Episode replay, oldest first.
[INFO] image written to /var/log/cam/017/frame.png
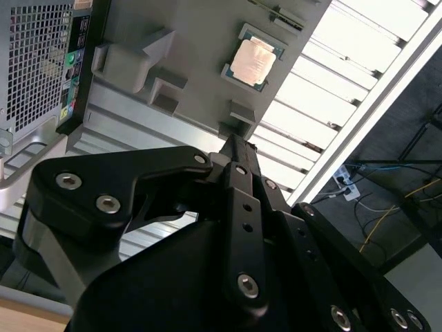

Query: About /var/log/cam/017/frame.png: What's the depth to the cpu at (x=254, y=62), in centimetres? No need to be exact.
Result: approximately 31 cm
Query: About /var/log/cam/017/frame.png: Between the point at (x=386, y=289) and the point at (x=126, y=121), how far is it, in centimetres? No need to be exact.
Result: approximately 36 cm
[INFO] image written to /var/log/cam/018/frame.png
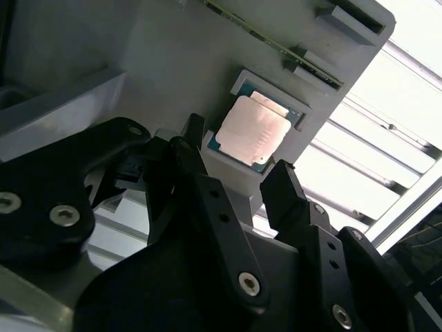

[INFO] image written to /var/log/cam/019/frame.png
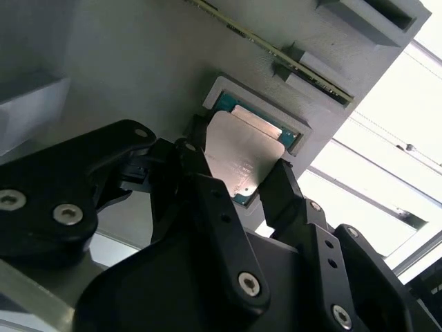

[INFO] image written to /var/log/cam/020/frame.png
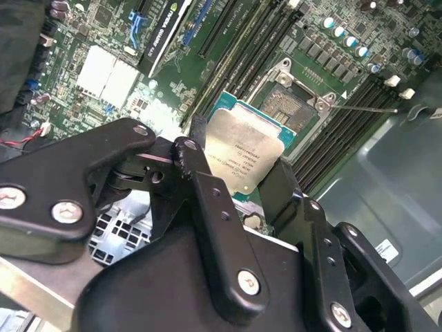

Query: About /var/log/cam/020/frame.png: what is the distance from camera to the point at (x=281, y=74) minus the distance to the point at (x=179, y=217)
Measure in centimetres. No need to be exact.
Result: approximately 16 cm
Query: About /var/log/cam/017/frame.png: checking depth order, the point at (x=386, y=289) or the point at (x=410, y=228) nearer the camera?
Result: the point at (x=386, y=289)
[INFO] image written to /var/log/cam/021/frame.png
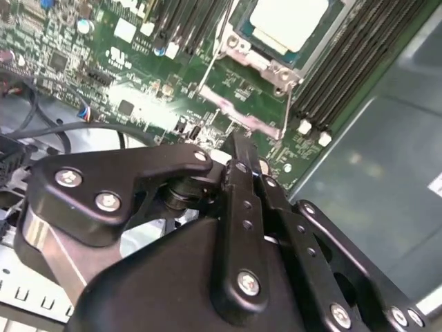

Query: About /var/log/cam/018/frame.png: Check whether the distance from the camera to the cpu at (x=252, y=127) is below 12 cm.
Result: no
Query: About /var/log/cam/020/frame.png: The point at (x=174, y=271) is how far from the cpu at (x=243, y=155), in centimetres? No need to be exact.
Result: approximately 9 cm
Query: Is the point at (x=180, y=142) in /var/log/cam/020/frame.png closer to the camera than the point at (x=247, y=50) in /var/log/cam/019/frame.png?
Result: yes
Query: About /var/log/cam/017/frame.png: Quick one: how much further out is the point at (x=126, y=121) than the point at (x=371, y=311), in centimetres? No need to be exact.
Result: approximately 30 cm
